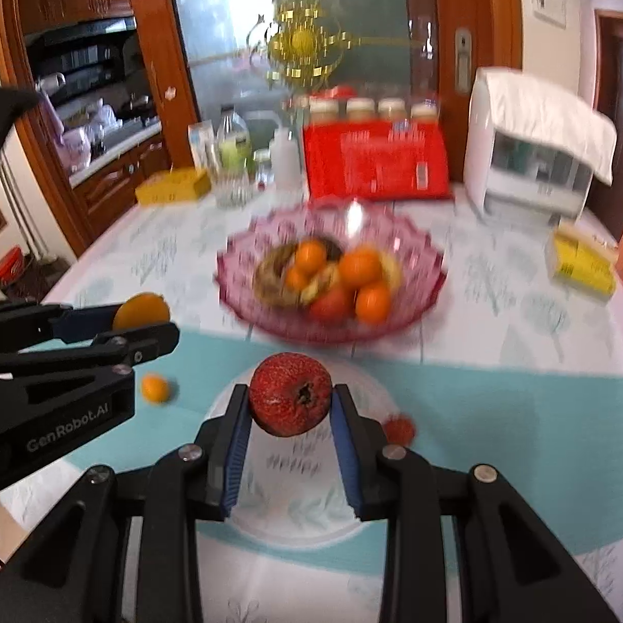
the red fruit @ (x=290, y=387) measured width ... 3 centimetres.
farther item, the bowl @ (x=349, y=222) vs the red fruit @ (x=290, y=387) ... The bowl.
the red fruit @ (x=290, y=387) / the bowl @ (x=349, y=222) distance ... 39 centimetres.
